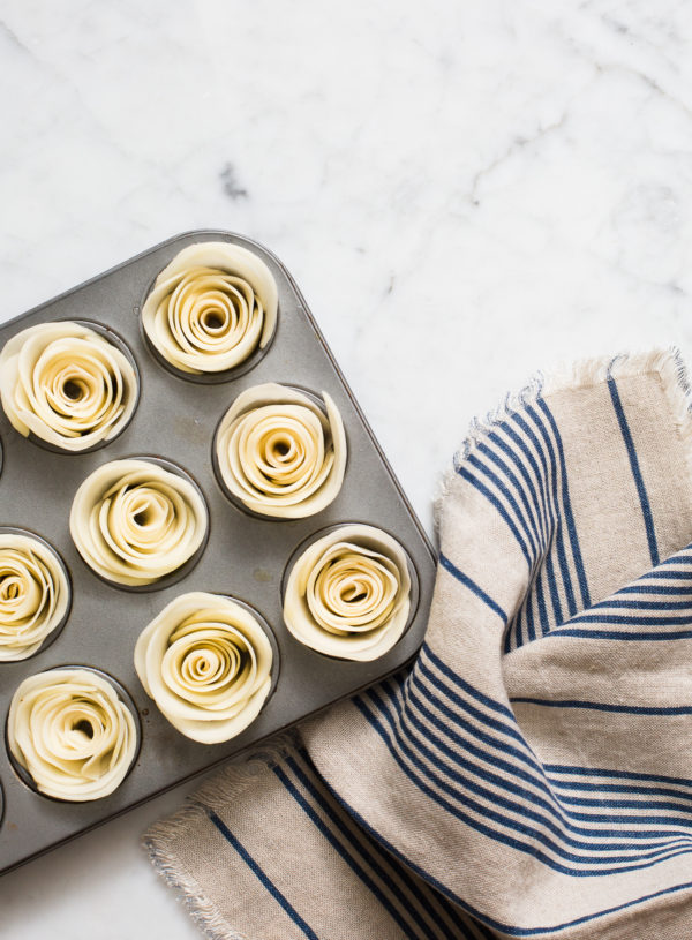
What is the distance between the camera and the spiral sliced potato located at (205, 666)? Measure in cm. 65.7cm
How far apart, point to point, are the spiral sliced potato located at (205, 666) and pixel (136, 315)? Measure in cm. 18.7cm
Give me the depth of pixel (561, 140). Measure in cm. 74.7cm
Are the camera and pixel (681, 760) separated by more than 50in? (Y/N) N
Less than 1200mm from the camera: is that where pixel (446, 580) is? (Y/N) Y
